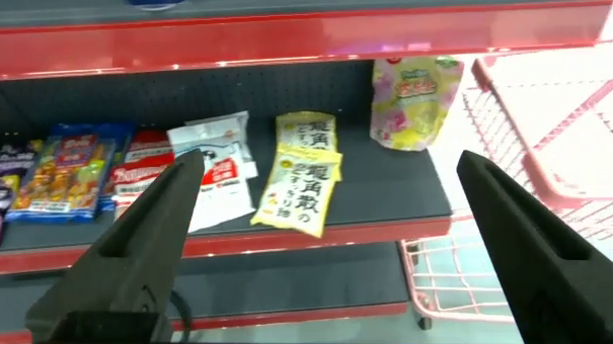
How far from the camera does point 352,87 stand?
739 mm

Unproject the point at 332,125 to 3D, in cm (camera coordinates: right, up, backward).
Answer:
(5.9, 10.2, -74.6)

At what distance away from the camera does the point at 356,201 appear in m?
0.663

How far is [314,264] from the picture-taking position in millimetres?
987

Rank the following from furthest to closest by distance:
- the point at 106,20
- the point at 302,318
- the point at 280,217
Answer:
the point at 302,318, the point at 280,217, the point at 106,20

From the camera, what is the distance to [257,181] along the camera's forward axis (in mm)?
673

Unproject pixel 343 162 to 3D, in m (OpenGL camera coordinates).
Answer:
(0.080, 0.019, -0.714)

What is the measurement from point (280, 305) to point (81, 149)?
0.624 metres

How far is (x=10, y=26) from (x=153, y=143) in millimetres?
467

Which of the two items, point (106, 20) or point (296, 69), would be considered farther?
point (296, 69)

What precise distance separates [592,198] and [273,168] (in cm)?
49.8

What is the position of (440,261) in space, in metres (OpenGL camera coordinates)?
(0.432, -0.291, -1.077)

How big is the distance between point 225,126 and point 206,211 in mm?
183

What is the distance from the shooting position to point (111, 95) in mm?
705

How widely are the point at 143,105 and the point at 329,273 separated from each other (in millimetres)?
663

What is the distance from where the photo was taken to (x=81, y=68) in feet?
0.931

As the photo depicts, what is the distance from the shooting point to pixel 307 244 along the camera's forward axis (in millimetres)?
632

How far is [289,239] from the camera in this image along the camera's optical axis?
624 millimetres

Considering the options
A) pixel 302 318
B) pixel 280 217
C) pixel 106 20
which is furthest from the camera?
pixel 302 318

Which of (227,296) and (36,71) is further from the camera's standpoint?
(227,296)

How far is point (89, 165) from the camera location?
67.0 cm

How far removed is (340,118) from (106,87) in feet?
1.670

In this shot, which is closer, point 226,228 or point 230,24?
point 230,24
